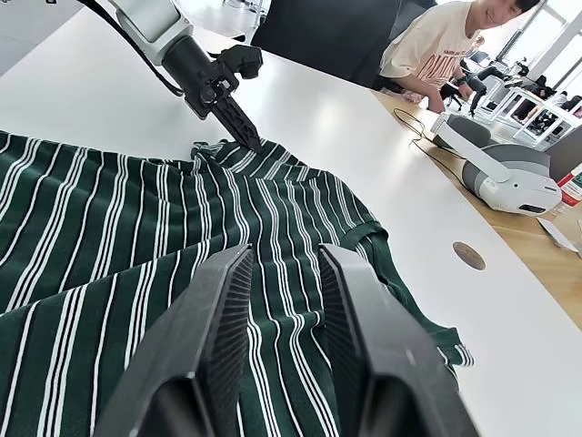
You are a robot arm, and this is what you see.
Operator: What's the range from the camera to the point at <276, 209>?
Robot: 294 mm
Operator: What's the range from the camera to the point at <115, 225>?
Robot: 218 mm
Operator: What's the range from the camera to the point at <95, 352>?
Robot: 153 mm
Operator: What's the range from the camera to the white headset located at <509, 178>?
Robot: 488 mm
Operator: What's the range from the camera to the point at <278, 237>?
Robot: 268 mm
